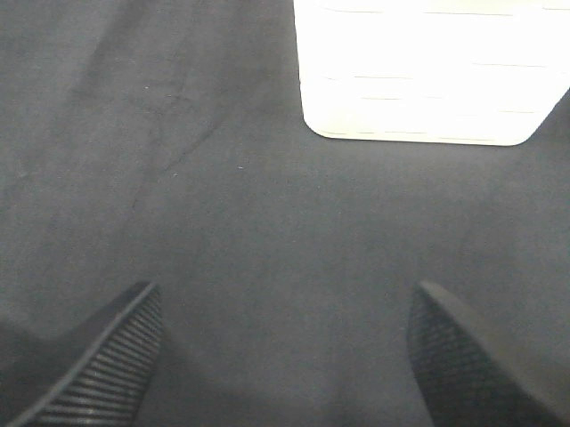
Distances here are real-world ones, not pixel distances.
### distance from the spot at pixel (549, 278) to the spot at pixel (33, 318)?
Estimated: 16 inches.

### Please compute the straight-line distance between the spot at pixel (394, 96) and the spot at pixel (321, 42).
About 3 inches, straight-line.

### What is the range offset of the spot at pixel (407, 117) behind the spot at pixel (246, 399)?
The spot at pixel (407, 117) is farther by 4 inches.

### how far away is the spot at pixel (529, 294) from the spot at pixel (246, 399)
Around 9 inches, point to point.

### So is the spot at pixel (529, 294) further from the camera than 25 inches, would you say? Answer yes or no.
No.

### Need depth of the spot at pixel (394, 96) from the camera.
The depth is 15 inches.

### In this picture, how far from the camera is the spot at pixel (321, 42)?
The depth is 13 inches.

### Estimate the distance from the camera to the spot at pixel (549, 278).
The depth is 14 inches.

